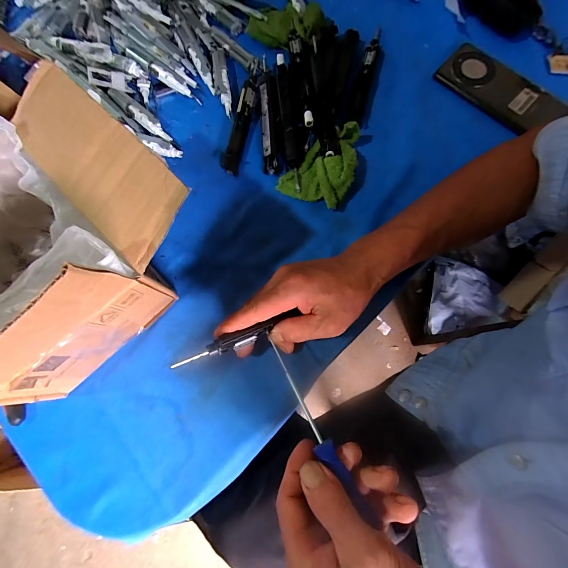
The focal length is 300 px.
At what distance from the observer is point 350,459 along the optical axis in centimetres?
24.0

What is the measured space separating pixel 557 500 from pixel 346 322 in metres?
0.220

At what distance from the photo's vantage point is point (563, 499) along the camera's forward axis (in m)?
0.239

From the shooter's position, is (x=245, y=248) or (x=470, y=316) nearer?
(x=245, y=248)

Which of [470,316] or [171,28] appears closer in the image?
[171,28]

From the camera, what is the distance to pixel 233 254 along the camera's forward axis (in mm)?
345

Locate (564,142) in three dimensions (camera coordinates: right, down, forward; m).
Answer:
(0.249, -0.126, 0.265)

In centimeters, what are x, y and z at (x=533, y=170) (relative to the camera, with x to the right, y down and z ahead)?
(23.5, -10.7, 28.2)

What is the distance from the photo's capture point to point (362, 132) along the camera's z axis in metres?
0.380

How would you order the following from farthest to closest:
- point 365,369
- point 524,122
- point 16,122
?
point 365,369, point 524,122, point 16,122

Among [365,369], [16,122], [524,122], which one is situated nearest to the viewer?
[16,122]

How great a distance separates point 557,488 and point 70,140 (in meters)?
0.497

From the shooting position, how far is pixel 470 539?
0.284m

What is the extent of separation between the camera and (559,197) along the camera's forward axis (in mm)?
271

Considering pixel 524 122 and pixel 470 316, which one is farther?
pixel 470 316

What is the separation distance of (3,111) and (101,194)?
0.610ft

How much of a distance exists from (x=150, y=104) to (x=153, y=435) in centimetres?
40.9

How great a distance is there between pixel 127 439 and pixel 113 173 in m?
0.253

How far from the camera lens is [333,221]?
0.353 m

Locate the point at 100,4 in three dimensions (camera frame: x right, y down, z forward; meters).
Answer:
(-0.247, -0.376, 0.402)

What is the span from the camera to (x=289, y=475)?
0.779ft

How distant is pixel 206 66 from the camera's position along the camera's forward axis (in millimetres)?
396

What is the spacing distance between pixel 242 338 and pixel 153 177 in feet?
0.505
